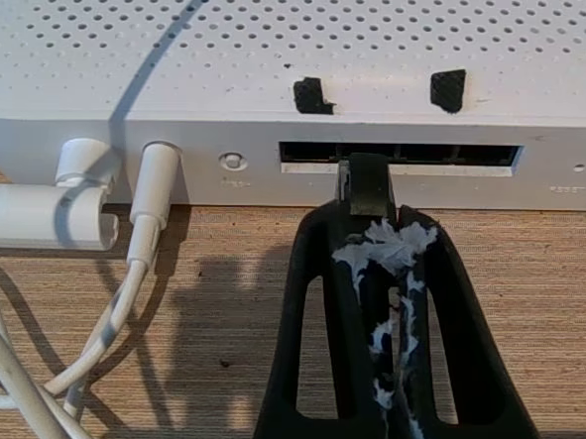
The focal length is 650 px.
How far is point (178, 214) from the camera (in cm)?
16.9
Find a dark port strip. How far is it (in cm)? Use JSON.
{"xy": [451, 158], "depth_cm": 15.2}
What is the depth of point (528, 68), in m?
0.143
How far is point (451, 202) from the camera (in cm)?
16.3
